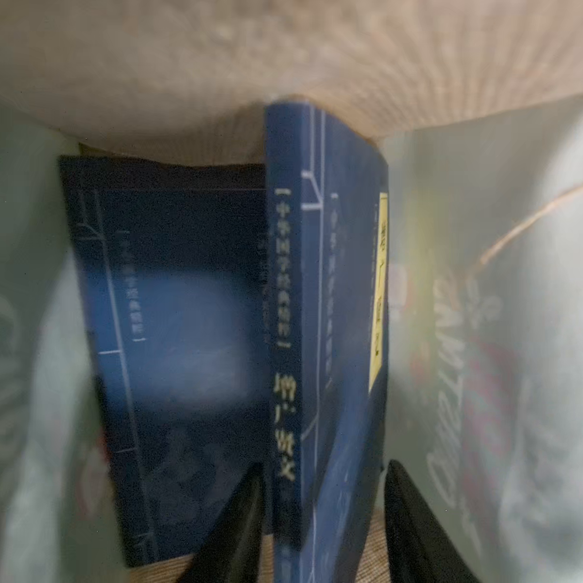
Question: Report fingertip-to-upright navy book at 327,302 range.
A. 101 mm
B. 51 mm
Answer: B. 51 mm

